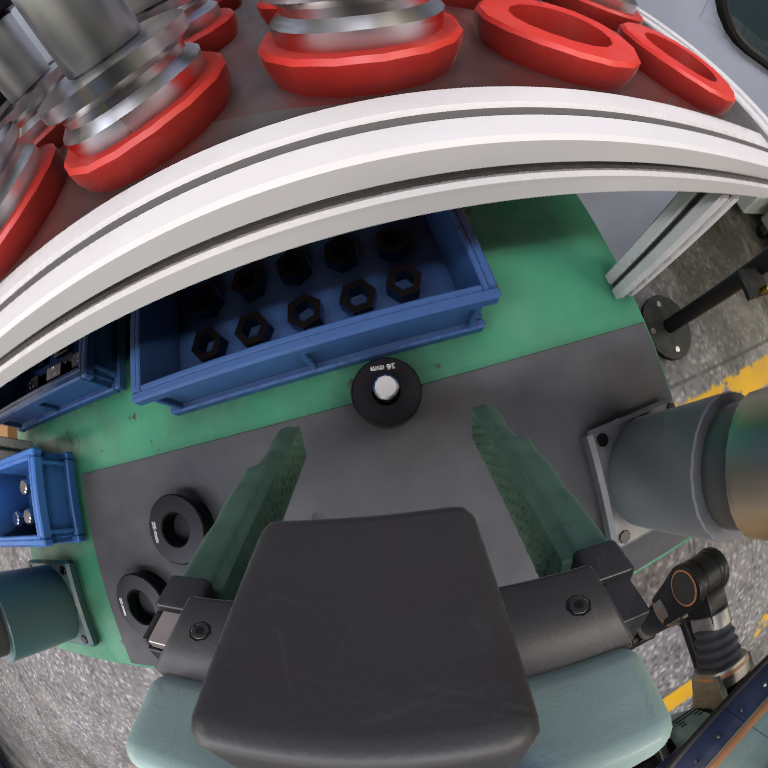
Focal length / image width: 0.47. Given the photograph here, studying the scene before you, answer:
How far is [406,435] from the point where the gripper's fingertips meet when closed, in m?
0.07

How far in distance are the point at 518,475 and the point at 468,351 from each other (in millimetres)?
152

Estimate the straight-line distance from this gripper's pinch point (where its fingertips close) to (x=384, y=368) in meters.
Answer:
0.06

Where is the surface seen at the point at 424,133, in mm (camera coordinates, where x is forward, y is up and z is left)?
(78, 66, -11)

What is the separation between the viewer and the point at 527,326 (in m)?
0.25

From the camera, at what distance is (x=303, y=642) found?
0.093 ft

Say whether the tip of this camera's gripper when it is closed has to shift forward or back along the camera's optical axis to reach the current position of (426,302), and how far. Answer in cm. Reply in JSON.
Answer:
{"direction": "forward", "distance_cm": 2.5}

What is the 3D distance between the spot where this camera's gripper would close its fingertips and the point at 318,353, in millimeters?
82

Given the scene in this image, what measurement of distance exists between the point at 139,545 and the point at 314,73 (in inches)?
12.73

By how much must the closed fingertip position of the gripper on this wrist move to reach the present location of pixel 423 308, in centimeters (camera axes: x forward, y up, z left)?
(2.5, 6.4, -2.0)

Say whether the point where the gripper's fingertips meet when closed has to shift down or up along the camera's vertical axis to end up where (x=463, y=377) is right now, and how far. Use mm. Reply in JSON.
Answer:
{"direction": "up", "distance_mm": 27}

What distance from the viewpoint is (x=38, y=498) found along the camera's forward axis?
0.19 meters

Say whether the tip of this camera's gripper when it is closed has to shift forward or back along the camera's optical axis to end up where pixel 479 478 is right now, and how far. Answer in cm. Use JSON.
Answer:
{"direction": "forward", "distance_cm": 5.7}

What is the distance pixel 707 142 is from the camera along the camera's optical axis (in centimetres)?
7.8

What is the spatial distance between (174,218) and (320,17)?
7.7cm

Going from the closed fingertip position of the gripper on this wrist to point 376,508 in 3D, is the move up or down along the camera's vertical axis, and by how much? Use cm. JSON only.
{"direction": "down", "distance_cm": 5.8}

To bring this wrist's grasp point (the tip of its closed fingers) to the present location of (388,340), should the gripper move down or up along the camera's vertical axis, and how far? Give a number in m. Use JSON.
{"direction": "up", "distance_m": 0.052}

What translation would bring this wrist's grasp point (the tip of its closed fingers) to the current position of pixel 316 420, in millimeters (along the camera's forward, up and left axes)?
(72, -2, 47)

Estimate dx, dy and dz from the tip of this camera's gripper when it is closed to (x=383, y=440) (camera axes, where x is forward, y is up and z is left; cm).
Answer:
(6.6, -1.4, 0.2)

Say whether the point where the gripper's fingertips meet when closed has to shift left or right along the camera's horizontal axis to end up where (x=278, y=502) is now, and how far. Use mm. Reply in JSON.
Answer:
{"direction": "left", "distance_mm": 39}
